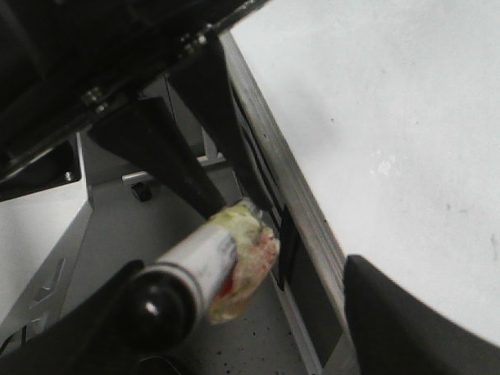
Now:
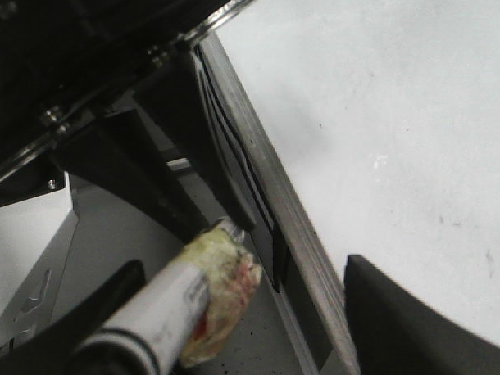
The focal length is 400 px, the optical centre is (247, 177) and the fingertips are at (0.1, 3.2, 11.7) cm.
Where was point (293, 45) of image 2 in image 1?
[306, 44]
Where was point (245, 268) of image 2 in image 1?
[267, 237]
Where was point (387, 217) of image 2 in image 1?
[396, 205]
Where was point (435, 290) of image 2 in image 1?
[442, 272]
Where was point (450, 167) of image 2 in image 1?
[457, 157]
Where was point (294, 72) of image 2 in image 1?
[307, 69]
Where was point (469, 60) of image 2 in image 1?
[477, 57]
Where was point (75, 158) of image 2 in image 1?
[111, 136]
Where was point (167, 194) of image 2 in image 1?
[192, 173]
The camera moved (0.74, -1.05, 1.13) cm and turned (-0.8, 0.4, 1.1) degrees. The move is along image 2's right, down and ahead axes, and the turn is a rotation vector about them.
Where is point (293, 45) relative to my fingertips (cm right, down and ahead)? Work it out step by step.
In image 1: (306, 44)
Lens distortion: small
Corrected for the turn = (306, 44) rotated by (0.8, -0.4, -1.1) degrees = (301, 37)
Disparity in x = 301 − 293 = 8 px, too small to triangulate
Depth by eye ≈ 30.0 cm
Right of the camera = (x − centre x) × depth / focal length = (293 − 247) × 30.0 / 400 = 3.5 cm
Down from the camera = (y − centre y) × depth / focal length = (45 − 177) × 30.0 / 400 = -9.9 cm
From the fingertips = (right, down, depth) − fingertips = (3.5, -9.9, 30.0) − (0.1, 3.2, 11.7) = (3.4, -13.1, 18.3) cm
Is that point where the fingertips would close? no
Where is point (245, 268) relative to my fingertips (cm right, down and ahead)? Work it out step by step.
In image 1: (267, 237)
Lens distortion: small
Corrected for the turn = (267, 237) rotated by (0.8, -0.4, -1.1) degrees = (265, 231)
Disparity in y = 231 − 268 = -37 px
Pixels from centre = 231 − 177 = 54 px
Depth = (focal length × move down − pixels from centre × move ahead) / disparity = (400 × (-1.05) − 54 × 1.13) / (-37) = (-420 − 61.02) / (-37) = -481.02 / (-37) = 13.0 cm
Right of the camera = (x − centre x) × depth / focal length = (245 − 247) × 13.0 / 400 = -0.1 cm
Down from the camera = (y − centre y) × depth / focal length = (268 − 177) × 13.0 / 400 = 3.0 cm
From the fingertips = (right, down, depth) − fingertips = (-0.1, 3.0, 13.0) − (0.1, 3.2, 11.7) = (-0.2, -0.2, 1.3) cm
Is that point where the fingertips would close? maybe
